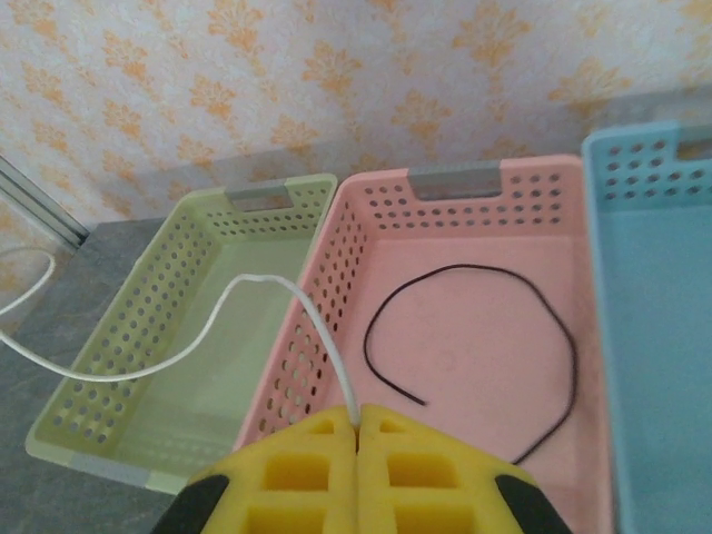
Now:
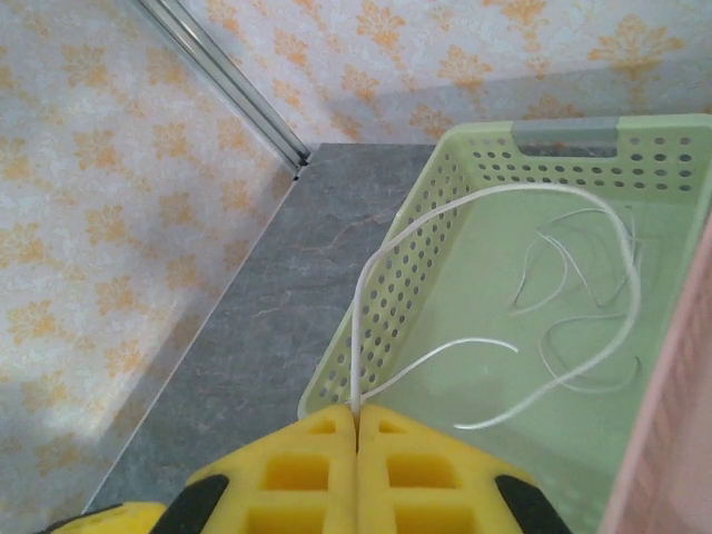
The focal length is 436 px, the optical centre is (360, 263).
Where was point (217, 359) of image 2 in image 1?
out of view
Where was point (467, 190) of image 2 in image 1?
[209, 244]
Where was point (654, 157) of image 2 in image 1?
[314, 204]
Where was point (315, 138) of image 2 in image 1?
[92, 219]
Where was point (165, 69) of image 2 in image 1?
out of view
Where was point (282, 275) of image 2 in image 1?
[47, 344]
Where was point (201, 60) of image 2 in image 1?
out of view
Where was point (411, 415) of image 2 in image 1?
[154, 432]
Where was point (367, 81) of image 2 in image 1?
[125, 164]
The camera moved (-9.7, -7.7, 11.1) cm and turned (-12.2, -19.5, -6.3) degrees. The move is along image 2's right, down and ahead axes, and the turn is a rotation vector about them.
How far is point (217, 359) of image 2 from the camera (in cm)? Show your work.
In image 1: out of view, so can't triangulate
Depth ≈ 54.2 cm
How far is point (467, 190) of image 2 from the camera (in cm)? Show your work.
In image 1: (209, 244)
Lens distortion: small
With the camera's turn undone = (209, 244) rotated by (12.2, 19.5, 6.3) degrees = (369, 143)
Shift in x = 369 - 467 = -98 px
Pixels from centre = 369 - 360 = 9 px
Depth = (focal length * move right - pixels from centre * move ahead) / shift = (436 * (-9.7) - 9 * 11.1) / (-98) = (-4229.2 - 99.9) / (-98) = -4329.1 / (-98) = 44.2 cm
